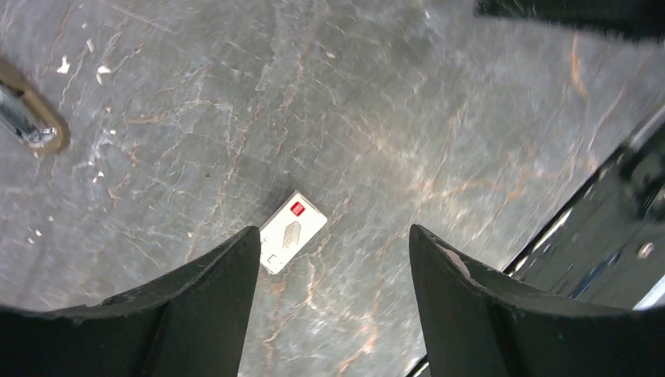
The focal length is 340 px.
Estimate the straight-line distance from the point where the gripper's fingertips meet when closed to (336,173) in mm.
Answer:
114

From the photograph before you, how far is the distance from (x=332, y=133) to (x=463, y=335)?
0.191 m

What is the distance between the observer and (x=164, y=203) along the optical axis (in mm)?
246

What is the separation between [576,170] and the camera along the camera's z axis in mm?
283

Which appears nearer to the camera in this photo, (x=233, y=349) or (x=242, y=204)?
(x=233, y=349)

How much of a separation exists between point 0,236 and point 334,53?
0.269 m

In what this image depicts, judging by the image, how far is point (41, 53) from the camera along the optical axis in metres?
0.225

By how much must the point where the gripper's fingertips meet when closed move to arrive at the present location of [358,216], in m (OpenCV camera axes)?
(0.018, 0.002, 0.116)

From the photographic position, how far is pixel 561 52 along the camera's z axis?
270 mm

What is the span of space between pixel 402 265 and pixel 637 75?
25.1cm

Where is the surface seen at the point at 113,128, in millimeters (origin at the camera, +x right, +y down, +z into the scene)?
(-158, -43, 236)

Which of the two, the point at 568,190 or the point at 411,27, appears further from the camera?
the point at 568,190

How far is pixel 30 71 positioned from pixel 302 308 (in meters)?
0.252

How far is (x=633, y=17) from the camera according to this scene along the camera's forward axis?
0.470 feet

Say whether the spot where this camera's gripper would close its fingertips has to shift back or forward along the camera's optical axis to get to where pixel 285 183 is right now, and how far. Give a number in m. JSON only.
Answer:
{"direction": "forward", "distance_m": 0.106}

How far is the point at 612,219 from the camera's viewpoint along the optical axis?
29.1cm

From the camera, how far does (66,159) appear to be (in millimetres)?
235

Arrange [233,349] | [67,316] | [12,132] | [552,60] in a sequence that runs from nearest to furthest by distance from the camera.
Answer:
[67,316], [233,349], [12,132], [552,60]

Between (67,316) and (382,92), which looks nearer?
(67,316)

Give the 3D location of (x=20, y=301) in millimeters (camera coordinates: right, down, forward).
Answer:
(-228, 80, 242)

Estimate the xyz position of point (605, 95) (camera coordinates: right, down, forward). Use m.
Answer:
(0.222, -0.078, 0.278)

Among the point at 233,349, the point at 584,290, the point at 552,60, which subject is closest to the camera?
the point at 233,349

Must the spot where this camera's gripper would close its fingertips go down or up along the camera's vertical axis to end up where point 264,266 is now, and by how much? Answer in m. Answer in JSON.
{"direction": "down", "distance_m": 0.041}

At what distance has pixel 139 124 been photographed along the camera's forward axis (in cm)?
23.8

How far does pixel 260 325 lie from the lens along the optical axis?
0.873 feet

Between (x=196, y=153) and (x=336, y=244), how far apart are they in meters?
0.124

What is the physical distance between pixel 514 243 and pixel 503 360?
24.8 cm
